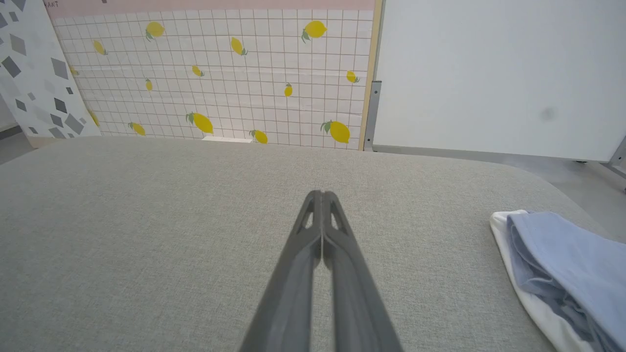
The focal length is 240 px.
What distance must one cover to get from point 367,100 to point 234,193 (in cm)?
70.5

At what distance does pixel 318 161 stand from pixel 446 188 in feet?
0.687

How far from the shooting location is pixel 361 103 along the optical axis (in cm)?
90.5

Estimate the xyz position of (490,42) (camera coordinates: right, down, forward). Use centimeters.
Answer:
(64.8, -48.6, 86.2)

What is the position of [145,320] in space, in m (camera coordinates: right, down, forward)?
(-0.145, 0.125, 0.202)

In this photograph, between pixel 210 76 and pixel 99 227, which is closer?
pixel 99 227

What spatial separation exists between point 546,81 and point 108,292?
1388mm

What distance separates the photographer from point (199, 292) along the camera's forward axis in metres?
0.222

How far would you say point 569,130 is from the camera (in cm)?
100.3

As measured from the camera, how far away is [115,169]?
1.307ft

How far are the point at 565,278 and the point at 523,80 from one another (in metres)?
1.053

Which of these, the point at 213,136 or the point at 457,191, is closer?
the point at 457,191

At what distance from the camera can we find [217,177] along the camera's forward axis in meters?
0.376

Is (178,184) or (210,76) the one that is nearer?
(178,184)

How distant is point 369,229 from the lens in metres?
0.287

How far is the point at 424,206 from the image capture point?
0.326 meters

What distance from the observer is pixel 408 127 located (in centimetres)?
106.6

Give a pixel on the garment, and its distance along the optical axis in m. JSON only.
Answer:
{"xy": [562, 253], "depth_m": 0.219}
